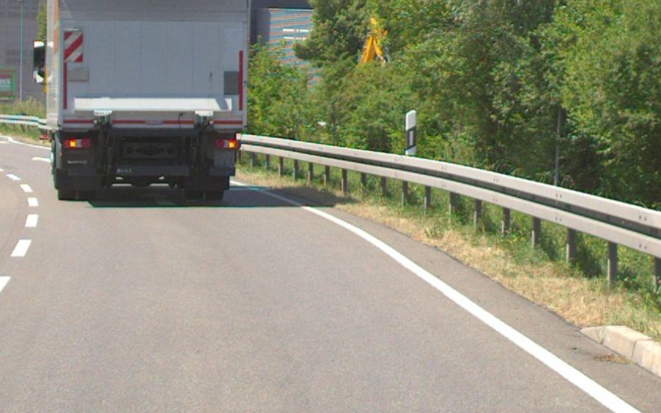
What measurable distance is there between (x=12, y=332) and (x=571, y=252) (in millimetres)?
8577

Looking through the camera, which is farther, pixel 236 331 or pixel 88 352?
pixel 236 331

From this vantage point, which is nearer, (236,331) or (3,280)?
(236,331)

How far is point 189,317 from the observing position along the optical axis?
18732mm

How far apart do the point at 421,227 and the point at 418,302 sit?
426 inches

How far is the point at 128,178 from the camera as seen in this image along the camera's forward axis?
126 ft

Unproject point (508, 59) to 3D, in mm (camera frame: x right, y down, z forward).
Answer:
(4999, -4091, 76461)

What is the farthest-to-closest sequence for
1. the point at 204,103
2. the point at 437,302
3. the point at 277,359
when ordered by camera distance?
the point at 204,103 → the point at 437,302 → the point at 277,359

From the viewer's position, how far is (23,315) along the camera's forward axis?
18.8 meters

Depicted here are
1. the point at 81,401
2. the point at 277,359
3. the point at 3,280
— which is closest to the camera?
the point at 81,401

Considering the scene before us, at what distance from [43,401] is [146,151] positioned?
75.3 feet

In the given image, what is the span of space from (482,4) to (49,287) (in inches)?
1935

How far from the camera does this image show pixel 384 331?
17.6 m

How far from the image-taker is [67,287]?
21311 mm

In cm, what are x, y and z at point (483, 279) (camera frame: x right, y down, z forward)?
(128, 60, 2281)

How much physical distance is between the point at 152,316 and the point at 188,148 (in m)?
18.0

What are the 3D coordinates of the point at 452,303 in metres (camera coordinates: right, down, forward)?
(0.89, 0.70, 19.97)

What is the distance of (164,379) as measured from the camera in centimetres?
1459

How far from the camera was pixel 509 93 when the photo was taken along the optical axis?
76.1 m

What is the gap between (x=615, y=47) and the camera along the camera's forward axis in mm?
59278

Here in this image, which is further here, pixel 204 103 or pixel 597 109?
pixel 597 109

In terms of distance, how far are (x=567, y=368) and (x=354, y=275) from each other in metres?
7.93

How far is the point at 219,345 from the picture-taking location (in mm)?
16692
